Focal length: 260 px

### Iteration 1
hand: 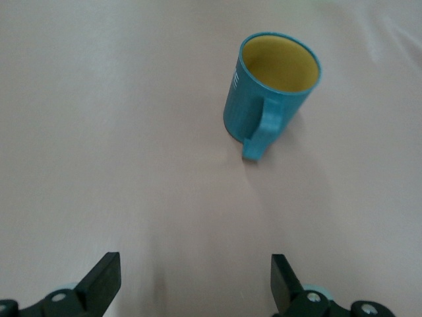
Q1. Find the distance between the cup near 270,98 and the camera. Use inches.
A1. Roughly 8.7 in.

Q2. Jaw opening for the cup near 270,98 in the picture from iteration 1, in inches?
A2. Roughly 2.7 in.


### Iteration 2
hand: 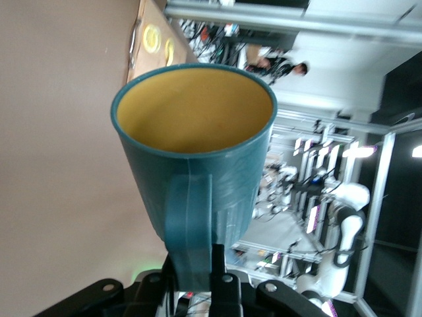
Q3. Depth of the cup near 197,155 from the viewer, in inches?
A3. Roughly 3.9 in.

